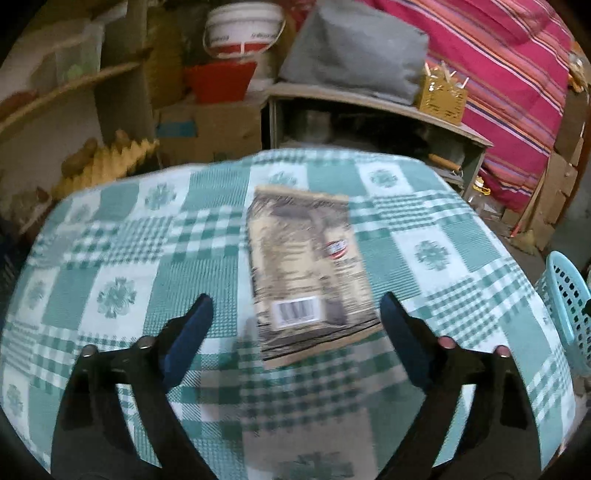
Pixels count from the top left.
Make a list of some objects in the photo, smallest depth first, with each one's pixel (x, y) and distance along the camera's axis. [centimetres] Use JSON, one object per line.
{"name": "red plastic container", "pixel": [225, 81], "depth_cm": 52.2}
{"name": "cardboard box", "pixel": [186, 132], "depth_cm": 55.6}
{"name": "wooden shelf", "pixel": [286, 90], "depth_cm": 56.7}
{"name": "clear plastic bottle", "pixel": [476, 199], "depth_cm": 85.1}

